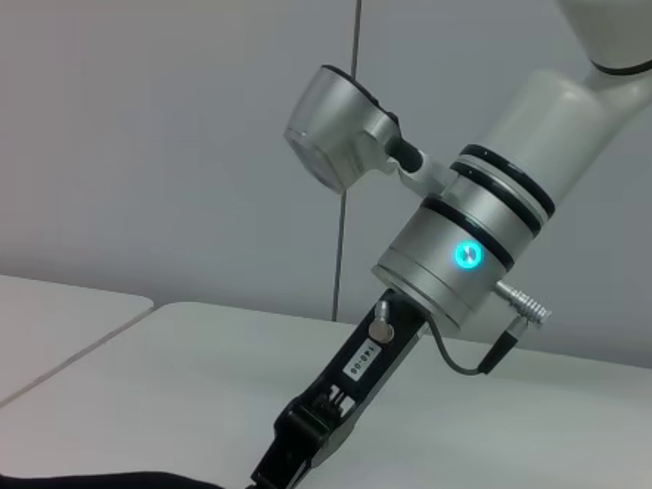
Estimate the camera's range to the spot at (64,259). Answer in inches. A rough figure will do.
Estimated at 35 inches.
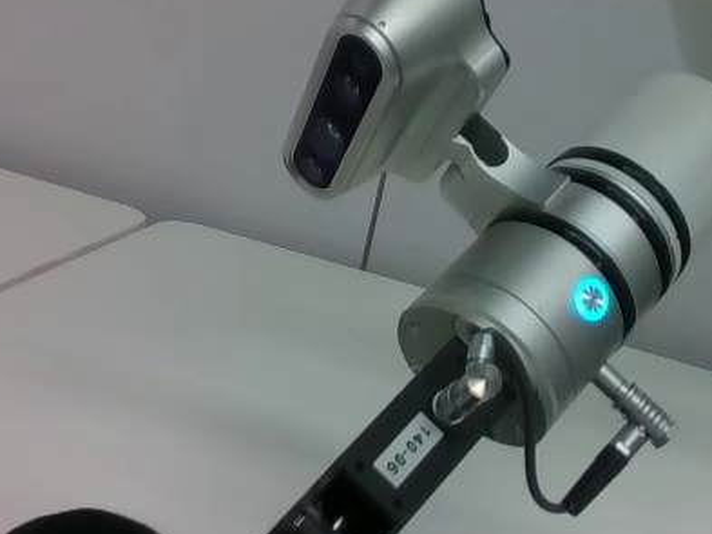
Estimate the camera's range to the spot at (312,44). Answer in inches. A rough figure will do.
Estimated at 33 inches.
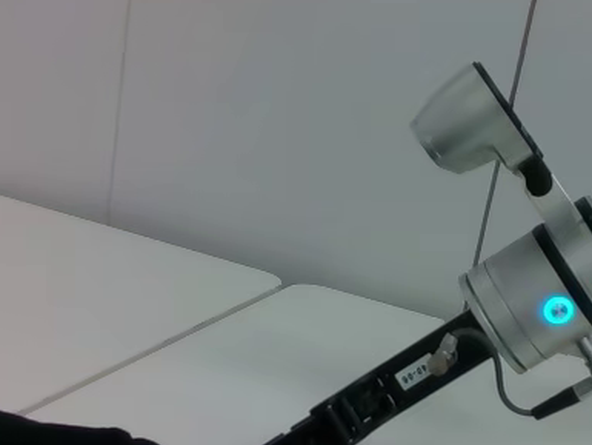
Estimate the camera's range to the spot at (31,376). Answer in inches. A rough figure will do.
Estimated at 23 inches.
